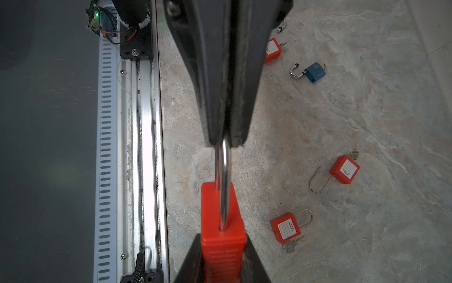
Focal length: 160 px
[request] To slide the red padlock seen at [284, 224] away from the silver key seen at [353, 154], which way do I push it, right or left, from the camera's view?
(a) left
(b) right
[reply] (a)
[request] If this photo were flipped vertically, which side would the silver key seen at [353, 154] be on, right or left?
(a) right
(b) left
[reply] (a)
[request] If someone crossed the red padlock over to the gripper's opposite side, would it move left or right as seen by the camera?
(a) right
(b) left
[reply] (b)
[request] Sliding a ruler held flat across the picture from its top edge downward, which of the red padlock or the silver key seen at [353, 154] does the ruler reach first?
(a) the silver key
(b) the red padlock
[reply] (a)
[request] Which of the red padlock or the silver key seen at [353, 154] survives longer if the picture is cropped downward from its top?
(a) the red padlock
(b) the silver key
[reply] (a)
